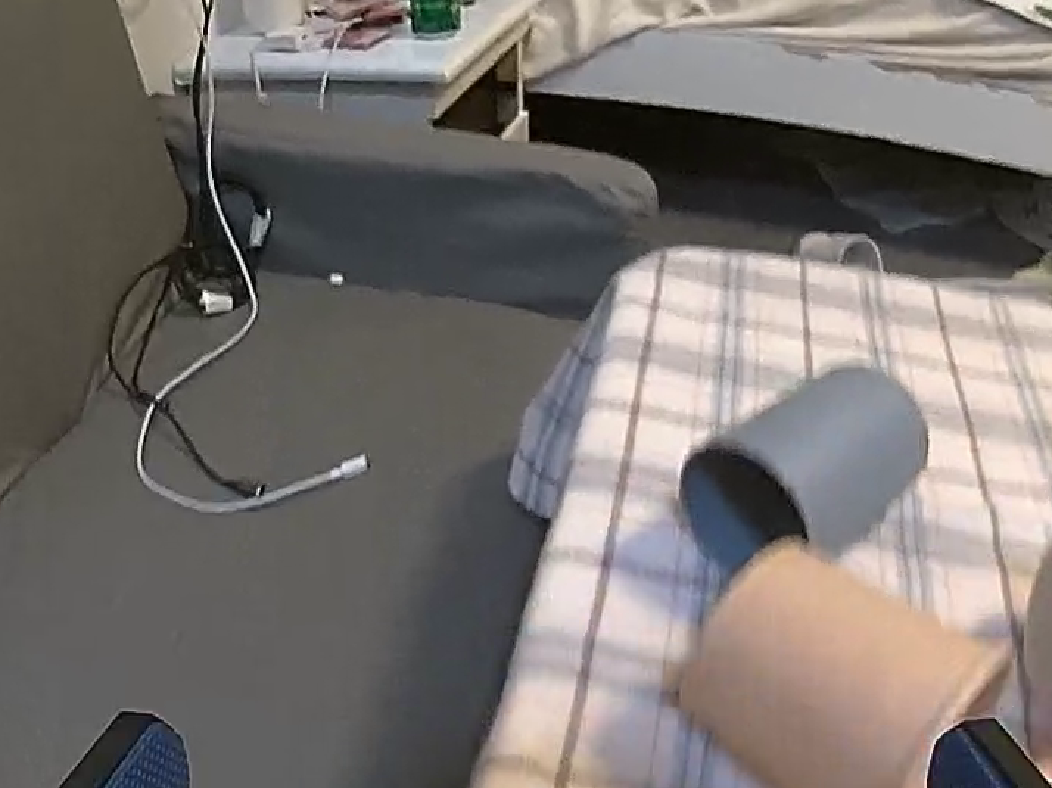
Q: The pale grey cup at 821,464 — real length (inches)? Format: JSON
A: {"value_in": 4.6}
Q: Along the viewing direction, how far away is the pale grey cup at 821,464 (inches)? Format: JSON
A: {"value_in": 13.7}
Q: For a two-finger grasp, how wide is the pale grey cup at 821,464 (inches)? Format: JSON
A: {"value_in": 2.6}
Q: For this image, determine the depth of the brown paper cup at 828,684. Measure in inches. Format: JSON
A: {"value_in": 10.2}
